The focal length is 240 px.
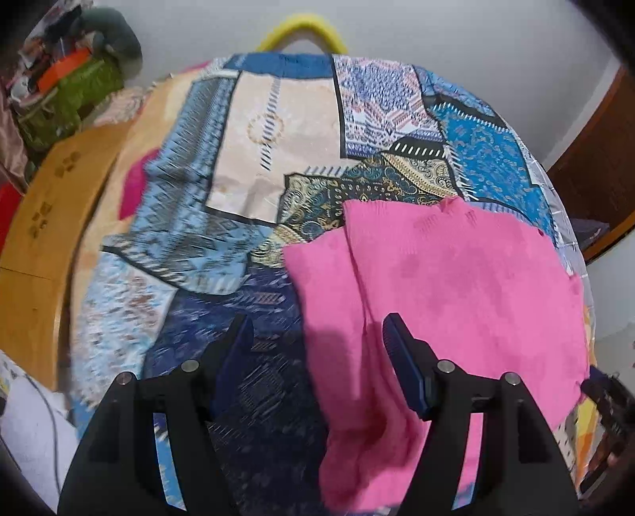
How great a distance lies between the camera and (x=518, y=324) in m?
0.134

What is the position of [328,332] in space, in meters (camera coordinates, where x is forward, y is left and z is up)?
(0.143, -0.006, -0.046)

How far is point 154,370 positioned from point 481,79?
67.84 inches

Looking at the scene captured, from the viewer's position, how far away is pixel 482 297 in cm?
15.1

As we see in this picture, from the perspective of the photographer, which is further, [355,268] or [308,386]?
[355,268]

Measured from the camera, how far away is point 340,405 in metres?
0.122

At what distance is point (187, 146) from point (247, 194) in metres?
0.115

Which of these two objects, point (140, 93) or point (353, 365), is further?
point (140, 93)

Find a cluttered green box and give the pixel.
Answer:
(76,99)

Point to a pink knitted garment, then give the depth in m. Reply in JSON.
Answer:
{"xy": [448, 286], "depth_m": 0.163}

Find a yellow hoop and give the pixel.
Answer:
(301, 32)

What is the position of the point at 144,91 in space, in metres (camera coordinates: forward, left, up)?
(0.433, 0.488, 0.464)

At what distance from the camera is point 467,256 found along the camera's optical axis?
0.638ft

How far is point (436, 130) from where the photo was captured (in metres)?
0.302

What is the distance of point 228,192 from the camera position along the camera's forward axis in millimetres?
259

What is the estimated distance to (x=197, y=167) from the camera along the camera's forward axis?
243 mm

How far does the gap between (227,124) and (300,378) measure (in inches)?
13.11

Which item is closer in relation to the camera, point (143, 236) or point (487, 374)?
point (487, 374)

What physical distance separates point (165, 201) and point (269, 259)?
0.149 meters

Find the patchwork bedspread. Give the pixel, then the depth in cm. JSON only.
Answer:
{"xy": [254, 130], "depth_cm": 30.9}

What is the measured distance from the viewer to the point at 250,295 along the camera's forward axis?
0.590 ft
